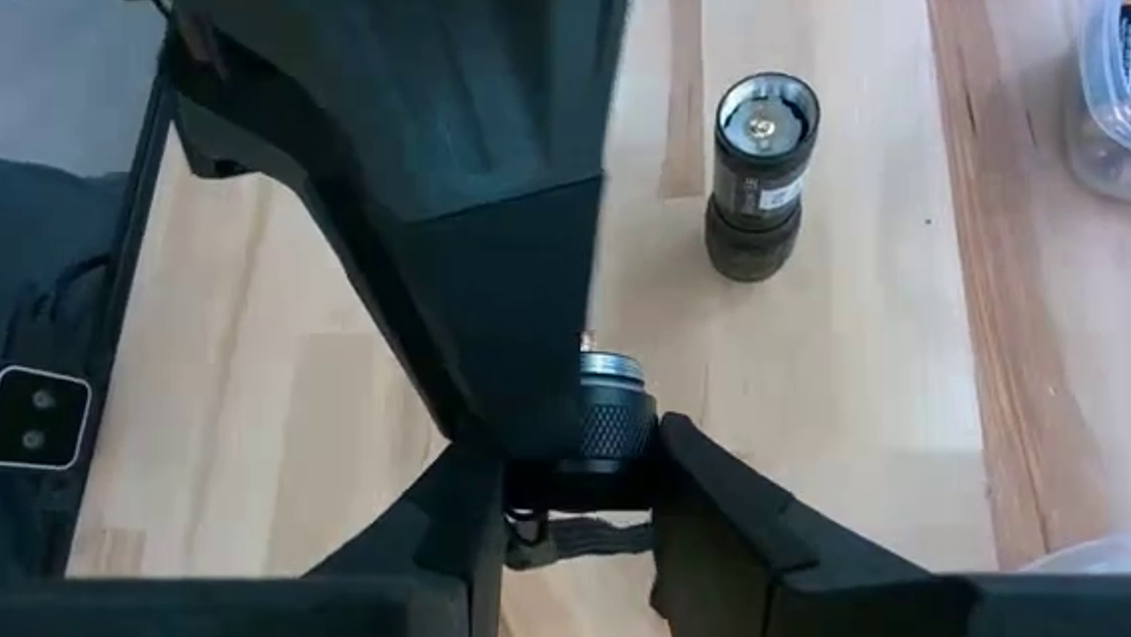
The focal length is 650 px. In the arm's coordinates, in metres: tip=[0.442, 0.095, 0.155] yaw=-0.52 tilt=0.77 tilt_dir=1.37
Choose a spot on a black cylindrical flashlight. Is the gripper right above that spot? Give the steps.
Black cylindrical flashlight: at (768, 108)
Spot straight below the gripper: (594, 451)
Error right in the image ≈ 0.043 m
Error up in the image ≈ 0.108 m
Image right, in the arm's axes = (cos(yaw), sin(yaw)) = (cos(-0.52), sin(-0.52)) = (0.868, -0.497)
Image up, in the arm's axes = (-sin(yaw), cos(yaw)) = (0.497, 0.868)
Move = error right × image right + error up × image up = 0.043 × (0.868, -0.497) + 0.108 × (0.497, 0.868) = (0.091, 0.072) m
Target = tip + move = (0.442, 0.095) + (0.091, 0.072) = (0.533, 0.167) m
Distance to move = √(0.091² + 0.072²) = 0.116 m
Lined up (within 0.02 m)? 0.116 ≥ 0.02, so no
